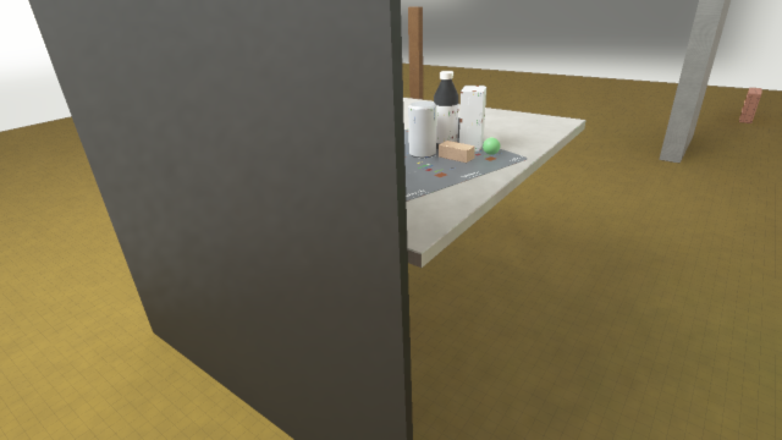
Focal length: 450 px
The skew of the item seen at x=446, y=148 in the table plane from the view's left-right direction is 39°.
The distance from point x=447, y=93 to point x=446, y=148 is 13.2 cm.
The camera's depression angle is 28°.
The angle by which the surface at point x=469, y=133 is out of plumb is 0°.
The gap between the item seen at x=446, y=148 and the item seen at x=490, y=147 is 3.0 cm.
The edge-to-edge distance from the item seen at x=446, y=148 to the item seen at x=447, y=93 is 2.0 cm.
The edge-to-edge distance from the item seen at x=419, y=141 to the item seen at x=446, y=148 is 1.1 cm.
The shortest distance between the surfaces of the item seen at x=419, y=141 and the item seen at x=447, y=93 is 1.9 cm.
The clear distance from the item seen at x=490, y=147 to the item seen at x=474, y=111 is 1.2 cm.
